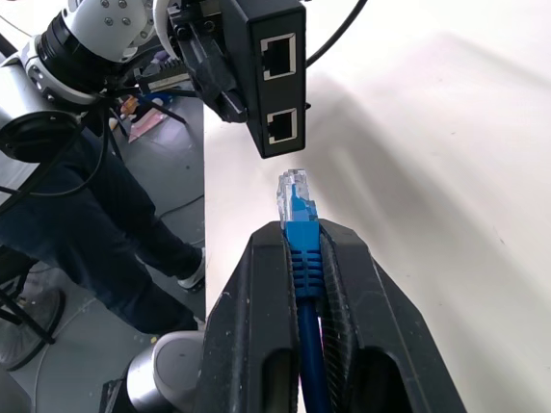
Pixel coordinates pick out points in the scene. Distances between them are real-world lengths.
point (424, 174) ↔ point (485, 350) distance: 103 millimetres.
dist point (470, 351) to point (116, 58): 270 millimetres.
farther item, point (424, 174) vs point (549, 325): Point (424, 174).
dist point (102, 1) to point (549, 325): 285 millimetres.
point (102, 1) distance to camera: 226 millimetres.
